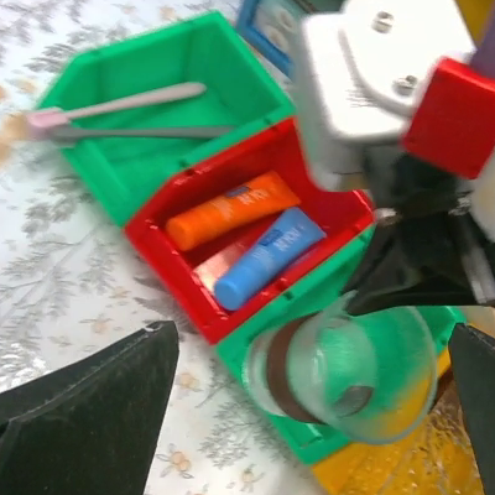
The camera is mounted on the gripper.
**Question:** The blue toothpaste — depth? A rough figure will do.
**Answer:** 0.45 m

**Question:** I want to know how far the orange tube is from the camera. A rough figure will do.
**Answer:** 0.45 m

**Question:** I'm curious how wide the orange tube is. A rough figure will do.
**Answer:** 0.03 m

